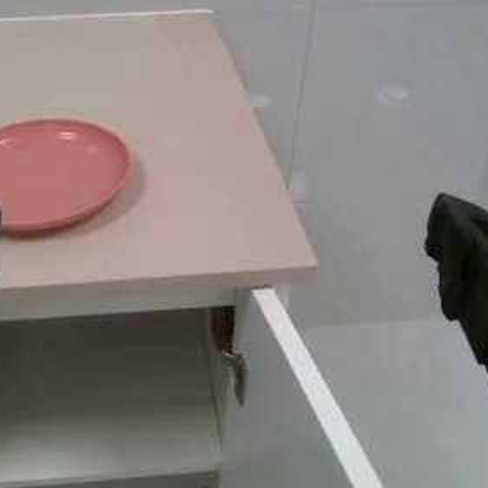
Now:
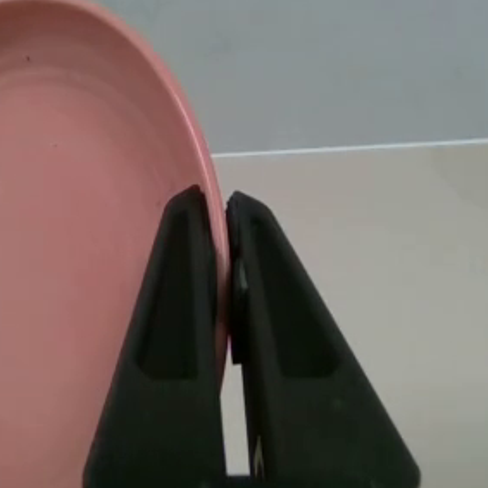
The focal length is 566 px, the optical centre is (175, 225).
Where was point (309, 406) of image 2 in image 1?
on the gripper
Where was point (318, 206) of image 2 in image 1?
[68, 39]
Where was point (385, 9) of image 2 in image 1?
out of view
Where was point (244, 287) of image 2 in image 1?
on the gripper
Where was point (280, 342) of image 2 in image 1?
on the gripper
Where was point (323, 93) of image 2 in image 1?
out of view
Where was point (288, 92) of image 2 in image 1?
out of view
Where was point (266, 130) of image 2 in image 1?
out of view
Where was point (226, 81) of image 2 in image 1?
out of view
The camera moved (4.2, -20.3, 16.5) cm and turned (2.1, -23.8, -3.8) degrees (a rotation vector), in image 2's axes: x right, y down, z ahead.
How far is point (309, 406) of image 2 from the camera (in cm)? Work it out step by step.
Match in image 1: it moves with the camera, so can't triangulate
Depth by eye ~ 7.4 cm
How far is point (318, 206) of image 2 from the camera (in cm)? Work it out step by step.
Match in image 1: (68, 39)
Lens distortion: small
Without the rotation = (68, 39) rotated by (-2.1, 23.8, 3.8) degrees = (318, 61)
Disparity in y = 61 - 206 = -145 px
Pixels from centre = 61 - 225 = -164 px
Depth = (focal length * move down - pixels from centre * move ahead) / disparity = (566 * (-20.3) - (-164) * 16.5) / (-145) = (-11489.8 - (-2706)) / (-145) = -8783.8 / (-145) = 60.6 cm
